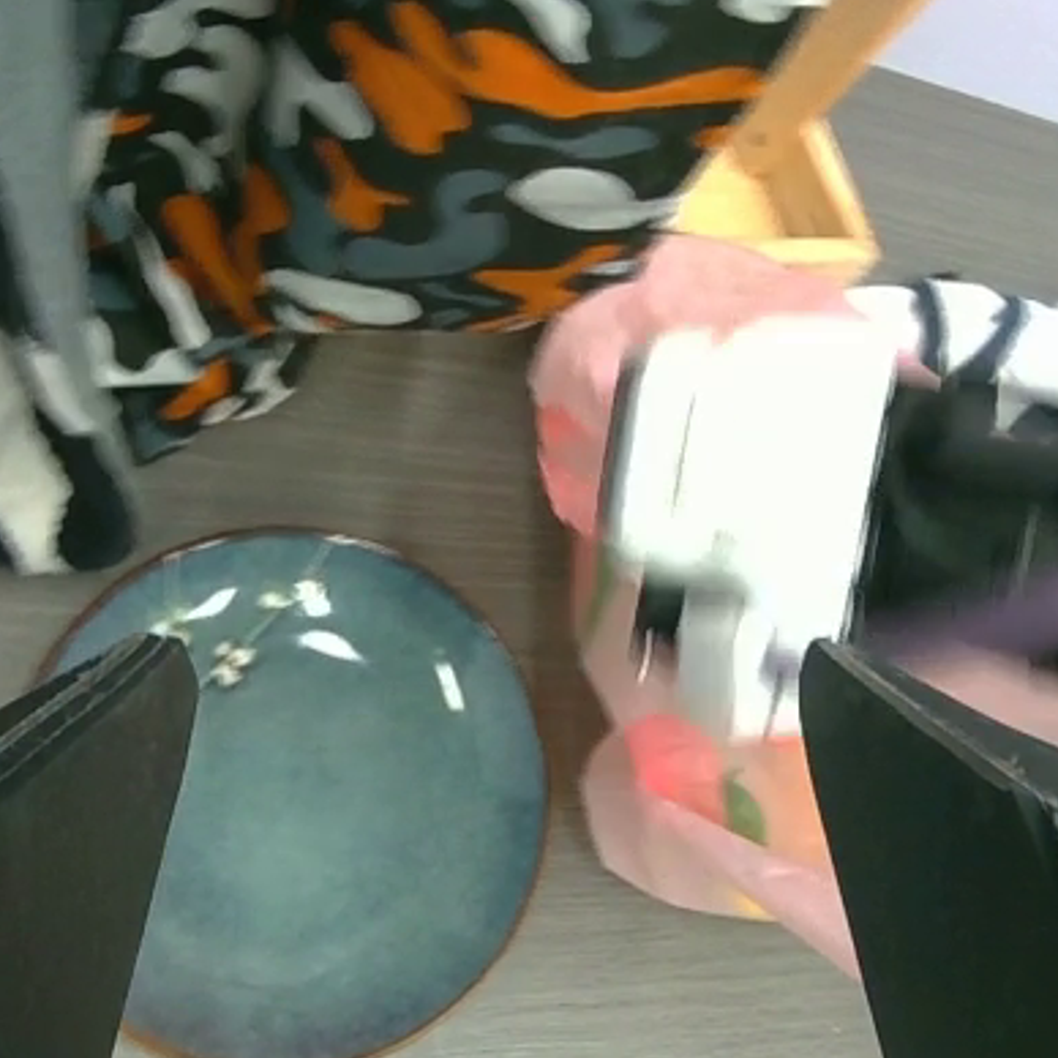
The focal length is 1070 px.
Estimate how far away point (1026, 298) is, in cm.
70.5
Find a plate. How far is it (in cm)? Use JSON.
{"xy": [355, 846], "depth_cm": 43.1}
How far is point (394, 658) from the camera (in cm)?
46.3
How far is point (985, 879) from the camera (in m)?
0.09
